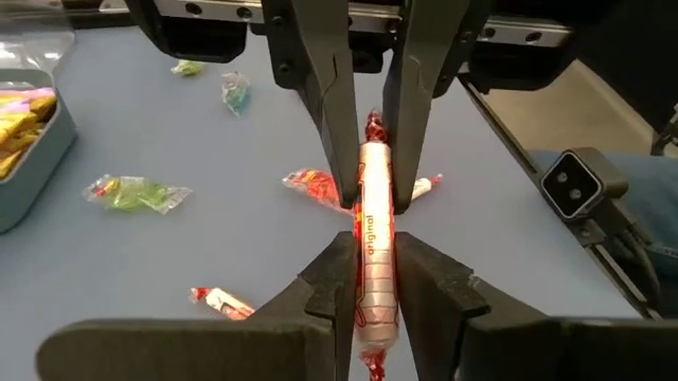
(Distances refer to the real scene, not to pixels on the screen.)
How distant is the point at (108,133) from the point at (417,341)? about 372 millimeters
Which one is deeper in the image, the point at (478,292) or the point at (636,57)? the point at (636,57)
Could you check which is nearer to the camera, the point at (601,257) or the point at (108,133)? the point at (601,257)
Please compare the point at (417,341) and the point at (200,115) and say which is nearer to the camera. the point at (417,341)
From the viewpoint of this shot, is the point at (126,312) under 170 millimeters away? no
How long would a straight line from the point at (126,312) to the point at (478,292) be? about 241 millimeters
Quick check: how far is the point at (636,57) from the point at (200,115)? about 2329 millimeters
